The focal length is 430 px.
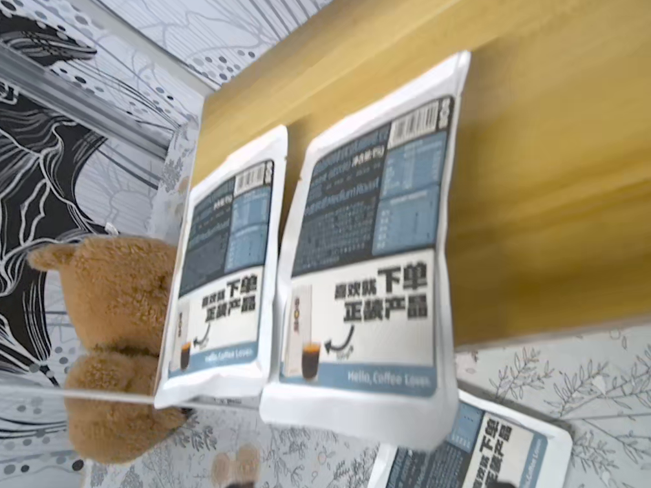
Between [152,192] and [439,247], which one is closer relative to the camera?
[439,247]

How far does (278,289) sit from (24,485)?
0.68 meters

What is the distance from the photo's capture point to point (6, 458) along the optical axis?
25.19 inches

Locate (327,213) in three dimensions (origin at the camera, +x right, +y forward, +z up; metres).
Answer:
(0.002, 0.180, 0.011)

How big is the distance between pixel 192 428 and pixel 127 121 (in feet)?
1.77

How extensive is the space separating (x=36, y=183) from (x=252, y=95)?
58.8 centimetres

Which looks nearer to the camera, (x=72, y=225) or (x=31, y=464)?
(x=31, y=464)

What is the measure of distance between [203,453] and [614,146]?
46.7cm

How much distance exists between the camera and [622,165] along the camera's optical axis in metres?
0.12

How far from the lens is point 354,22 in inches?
9.22

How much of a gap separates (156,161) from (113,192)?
0.10 m

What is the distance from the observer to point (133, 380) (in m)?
0.47

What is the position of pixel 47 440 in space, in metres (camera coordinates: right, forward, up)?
(-0.406, 0.677, -0.272)

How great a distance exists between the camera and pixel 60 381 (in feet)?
2.30

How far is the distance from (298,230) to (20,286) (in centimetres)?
65.4

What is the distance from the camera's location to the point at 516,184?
140 millimetres

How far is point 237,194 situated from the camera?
0.23 m

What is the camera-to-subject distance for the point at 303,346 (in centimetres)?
16.7

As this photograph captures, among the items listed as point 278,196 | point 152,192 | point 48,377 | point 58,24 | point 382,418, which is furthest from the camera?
point 152,192

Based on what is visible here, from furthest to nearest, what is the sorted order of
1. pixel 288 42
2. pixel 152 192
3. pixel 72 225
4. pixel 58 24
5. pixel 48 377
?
pixel 152 192, pixel 72 225, pixel 48 377, pixel 58 24, pixel 288 42

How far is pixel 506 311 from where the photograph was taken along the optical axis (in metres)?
0.13

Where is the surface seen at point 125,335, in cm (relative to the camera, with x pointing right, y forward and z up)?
(-21.3, 49.2, -9.3)

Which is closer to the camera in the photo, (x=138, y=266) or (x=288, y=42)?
(x=288, y=42)
